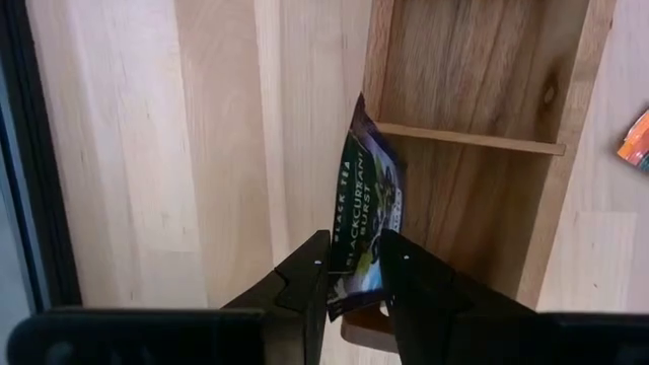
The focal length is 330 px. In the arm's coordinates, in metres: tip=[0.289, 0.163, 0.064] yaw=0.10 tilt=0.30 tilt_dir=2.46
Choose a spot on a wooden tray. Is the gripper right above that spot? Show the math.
Wooden tray: at (481, 66)
Spot straight below the gripper: (357, 243)
Error right in the image ≈ 0.050 m
Error up in the image ≈ 0.068 m
Image right, in the arm's axes = (cos(yaw), sin(yaw)) = (cos(0.10), sin(0.10)) = (0.995, 0.100)
Image up, in the arm's axes = (-sin(yaw), cos(yaw)) = (-0.100, 0.995)
Move = error right * image right + error up * image up = 0.050 * (0.995, 0.100) + 0.068 * (-0.100, 0.995) = (0.043, 0.073) m
Target = tip + move = (0.289, 0.163) + (0.043, 0.073) = (0.332, 0.236) m
Length of the move = sqrt(0.043^2 + 0.073^2) = 0.085 m
Lined up (within 0.02 m)? 0.085 >= 0.02, so no
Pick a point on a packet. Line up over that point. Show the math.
Packet: at (370, 173)
Spot straight below the gripper: (357, 243)
Error right in the image ≈ 0.004 m
Error up in the image ≈ 0.024 m
Image right, in the arm's axes = (cos(yaw), sin(yaw)) = (cos(0.10), sin(0.10)) = (0.995, 0.100)
Image up, in the arm's axes = (-sin(yaw), cos(yaw)) = (-0.100, 0.995)
Move = error right * image right + error up * image up = 0.004 * (0.995, 0.100) + 0.024 * (-0.100, 0.995) = (0.002, 0.024) m
Target = tip + move = (0.289, 0.163) + (0.002, 0.024) = (0.291, 0.187) m
Length of the move = sqrt(0.002^2 + 0.024^2) = 0.024 m
Lined up already (within 0.02 m)? 0.024 >= 0.02, so no
